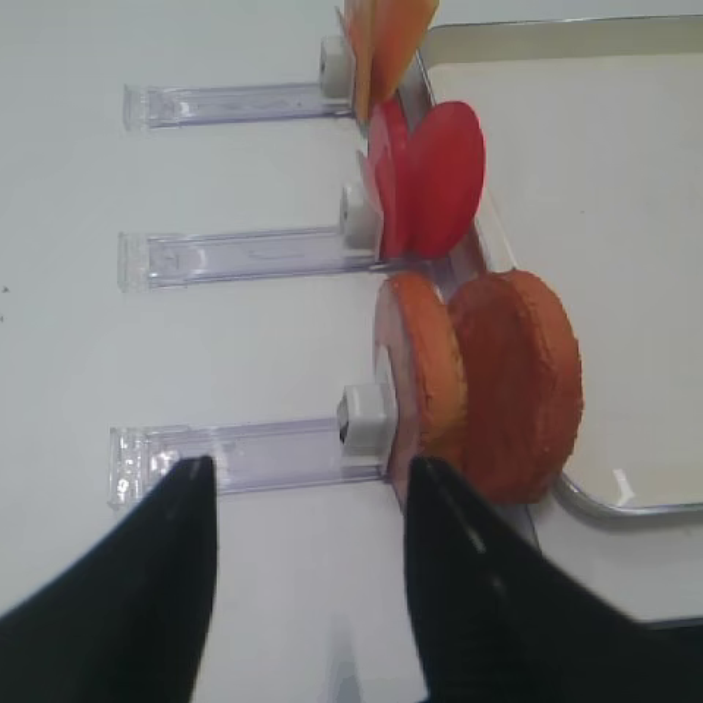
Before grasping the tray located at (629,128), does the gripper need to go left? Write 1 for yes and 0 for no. 0
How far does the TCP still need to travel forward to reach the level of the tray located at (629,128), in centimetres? Approximately 39.0 centimetres.
